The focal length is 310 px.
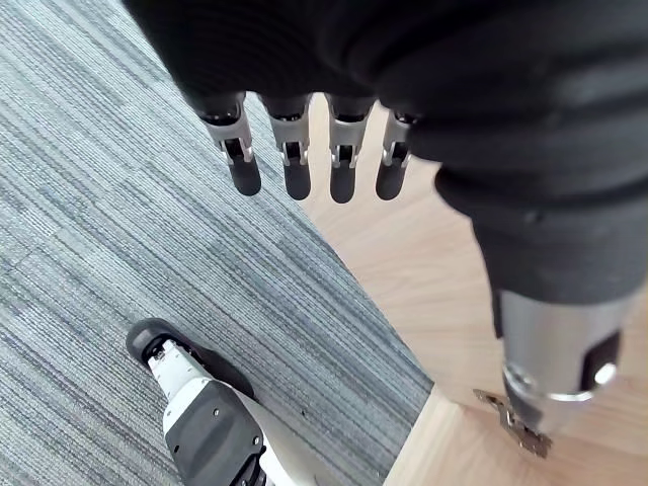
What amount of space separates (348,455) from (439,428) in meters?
0.144

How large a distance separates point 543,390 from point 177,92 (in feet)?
2.056

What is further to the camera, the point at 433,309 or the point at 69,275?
the point at 69,275

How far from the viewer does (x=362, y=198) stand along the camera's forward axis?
33.2 cm

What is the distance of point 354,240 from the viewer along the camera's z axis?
40.5cm

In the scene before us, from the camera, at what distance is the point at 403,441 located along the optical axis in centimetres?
49.8

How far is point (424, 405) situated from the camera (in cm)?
52.3

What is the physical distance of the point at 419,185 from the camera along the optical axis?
0.259 meters

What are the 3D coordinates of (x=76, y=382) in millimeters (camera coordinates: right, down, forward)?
(-328, 166, 390)

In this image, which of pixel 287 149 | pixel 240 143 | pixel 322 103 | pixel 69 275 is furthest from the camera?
pixel 69 275

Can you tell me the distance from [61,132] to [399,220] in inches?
20.03

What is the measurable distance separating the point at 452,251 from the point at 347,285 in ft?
0.915

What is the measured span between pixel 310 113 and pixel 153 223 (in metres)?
0.303

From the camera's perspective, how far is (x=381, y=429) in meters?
0.493

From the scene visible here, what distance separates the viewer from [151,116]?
0.497 m

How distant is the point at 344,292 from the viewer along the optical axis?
0.533m

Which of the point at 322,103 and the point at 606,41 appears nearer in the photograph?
the point at 606,41

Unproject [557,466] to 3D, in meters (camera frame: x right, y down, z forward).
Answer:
(0.282, 0.271, 0.386)

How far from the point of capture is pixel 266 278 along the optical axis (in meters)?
0.496

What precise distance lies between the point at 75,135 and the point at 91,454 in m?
0.438

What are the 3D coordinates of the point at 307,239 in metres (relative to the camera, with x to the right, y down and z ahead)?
(-0.046, -0.022, 0.534)

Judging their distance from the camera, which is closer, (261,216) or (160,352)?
(160,352)

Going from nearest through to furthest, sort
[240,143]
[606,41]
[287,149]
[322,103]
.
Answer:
[606,41] < [240,143] < [287,149] < [322,103]
